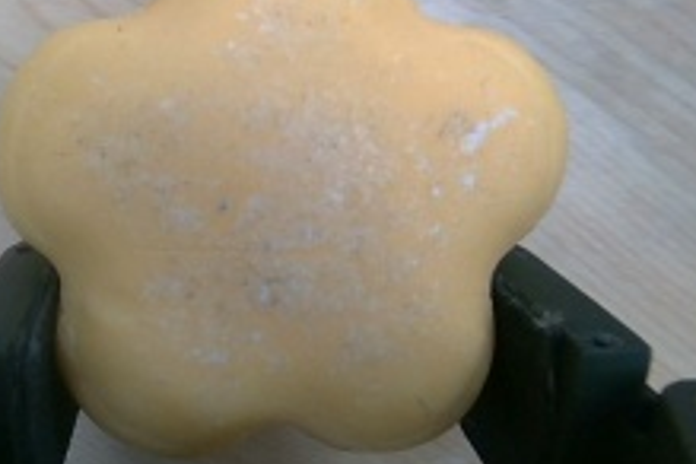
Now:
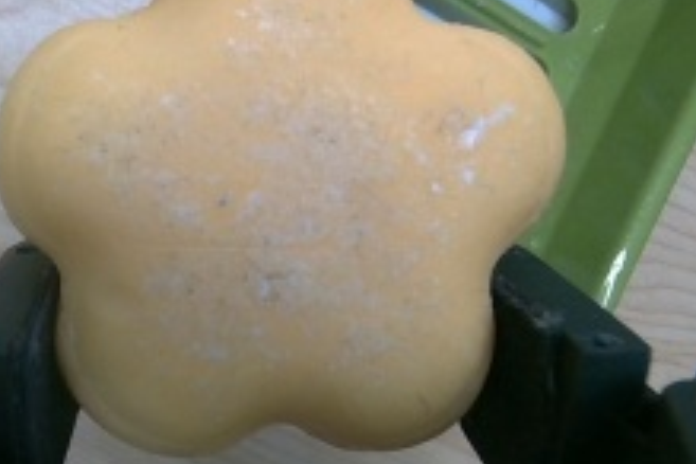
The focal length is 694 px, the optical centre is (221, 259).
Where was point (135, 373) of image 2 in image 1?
moved
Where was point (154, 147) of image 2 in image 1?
moved
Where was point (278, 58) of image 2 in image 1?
moved
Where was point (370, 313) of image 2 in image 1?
moved
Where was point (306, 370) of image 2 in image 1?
moved
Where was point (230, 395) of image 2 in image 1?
moved
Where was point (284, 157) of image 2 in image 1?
moved
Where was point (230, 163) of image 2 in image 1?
moved
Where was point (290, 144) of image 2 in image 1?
moved
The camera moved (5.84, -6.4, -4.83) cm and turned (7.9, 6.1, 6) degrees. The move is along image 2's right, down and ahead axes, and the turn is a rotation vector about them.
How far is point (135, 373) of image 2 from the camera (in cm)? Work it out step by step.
In image 1: it moved, so can't triangulate
Depth ~ 7.6 cm
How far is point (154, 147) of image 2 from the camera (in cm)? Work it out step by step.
In image 1: it moved, so can't triangulate
Depth ~ 7.0 cm
